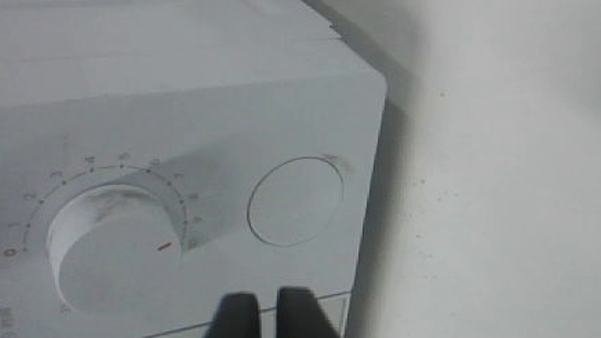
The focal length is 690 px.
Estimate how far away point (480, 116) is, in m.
0.198
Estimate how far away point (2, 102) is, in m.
0.179
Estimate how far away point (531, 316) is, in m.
0.181
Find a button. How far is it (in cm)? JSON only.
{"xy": [295, 200], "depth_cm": 22.4}
